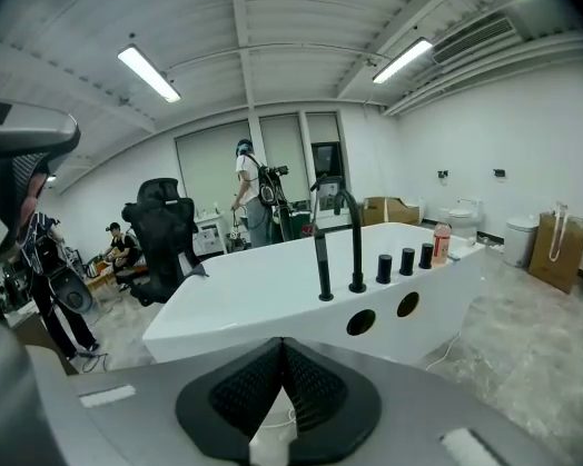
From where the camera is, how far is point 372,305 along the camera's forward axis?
447mm

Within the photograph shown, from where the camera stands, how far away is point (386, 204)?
7.735ft

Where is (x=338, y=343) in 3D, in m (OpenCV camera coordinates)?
(0.153, 0.342, 0.452)

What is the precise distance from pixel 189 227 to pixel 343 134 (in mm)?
3348

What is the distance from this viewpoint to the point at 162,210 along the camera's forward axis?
873mm

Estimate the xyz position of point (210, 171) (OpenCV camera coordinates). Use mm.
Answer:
(-1558, -1226, 3031)

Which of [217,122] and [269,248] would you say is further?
[217,122]

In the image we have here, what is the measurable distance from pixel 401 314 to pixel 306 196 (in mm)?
3170

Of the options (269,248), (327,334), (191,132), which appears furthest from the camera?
(191,132)

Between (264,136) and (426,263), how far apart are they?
3.455 metres

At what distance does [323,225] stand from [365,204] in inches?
39.57

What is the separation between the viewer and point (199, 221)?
2.547m

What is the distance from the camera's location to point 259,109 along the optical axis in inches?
112.51

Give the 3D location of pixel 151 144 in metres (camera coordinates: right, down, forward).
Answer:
(-2.731, -1.857, 2.578)

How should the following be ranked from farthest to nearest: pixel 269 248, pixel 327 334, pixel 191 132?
pixel 191 132 > pixel 269 248 > pixel 327 334

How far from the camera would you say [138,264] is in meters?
2.325

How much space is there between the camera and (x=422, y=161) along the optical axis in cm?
285.6

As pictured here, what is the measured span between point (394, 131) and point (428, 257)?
13.310 feet

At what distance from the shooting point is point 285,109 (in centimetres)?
293.0

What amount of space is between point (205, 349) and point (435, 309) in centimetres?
85.4

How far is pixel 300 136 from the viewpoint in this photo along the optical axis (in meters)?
3.192

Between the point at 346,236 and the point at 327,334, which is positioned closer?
the point at 327,334
